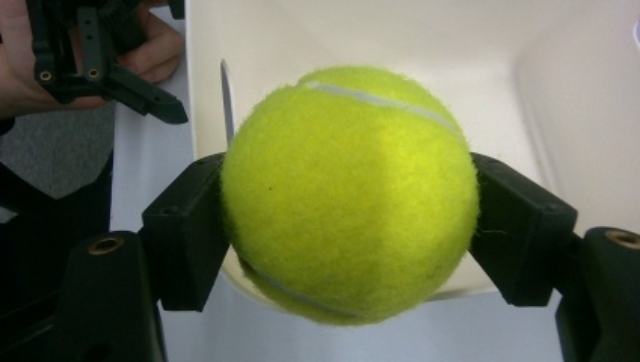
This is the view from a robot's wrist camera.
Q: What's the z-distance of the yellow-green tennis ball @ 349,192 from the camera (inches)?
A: 2.7 inches
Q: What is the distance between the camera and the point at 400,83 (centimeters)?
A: 8.1 centimeters
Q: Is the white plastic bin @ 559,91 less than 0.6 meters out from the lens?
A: yes
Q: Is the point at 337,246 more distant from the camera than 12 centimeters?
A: no
